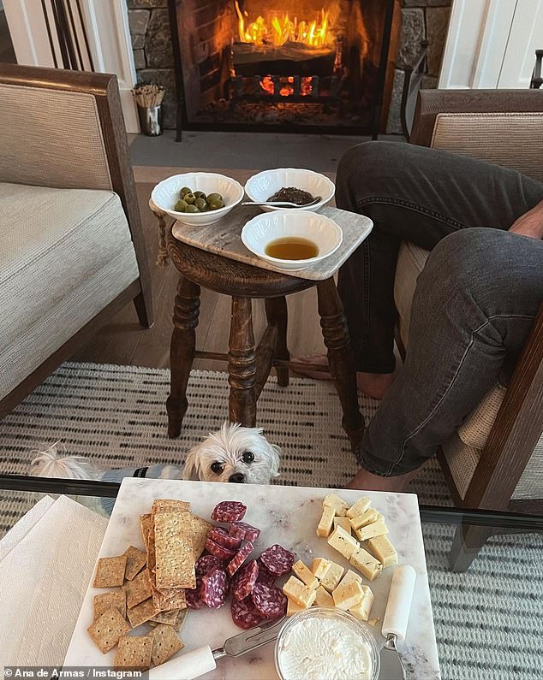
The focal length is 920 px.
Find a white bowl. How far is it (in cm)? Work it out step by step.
Location: (291, 228)
Endpoints: (241, 233), (343, 236)
Size in the image = √((343 − 241)² + (236 − 233)²) = 102 px
Real size ≈ 14.2 cm
Depth = focal length × real size / size in the image = 920 × 14.2 / 102 = 128.1 cm
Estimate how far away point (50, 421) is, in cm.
161.3
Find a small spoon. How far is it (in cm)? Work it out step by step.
Location: (283, 204)
Endpoints: (241, 204), (320, 199)
Size in the image = √((320 − 241)² + (204 − 199)²) = 79 px
Real size ≈ 11.4 cm
Depth = focal length × real size / size in the image = 920 × 11.4 / 79 = 132.8 cm
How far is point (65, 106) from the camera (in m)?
1.54
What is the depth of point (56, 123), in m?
1.57
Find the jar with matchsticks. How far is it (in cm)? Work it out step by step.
Location: (149, 107)
Endpoints: (146, 83), (152, 136)
Size in the image = √((152 − 146)² + (136 − 83)²) = 53 px
Real size ≈ 15.3 cm
Depth = focal length × real size / size in the image = 920 × 15.3 / 53 = 265.6 cm
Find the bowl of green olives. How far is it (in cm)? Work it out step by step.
Location: (197, 197)
Endpoints: (151, 198), (242, 196)
Size in the image = √((242 − 151)² + (198 − 196)²) = 91 px
Real size ≈ 13.4 cm
Depth = focal length × real size / size in the image = 920 × 13.4 / 91 = 135.5 cm
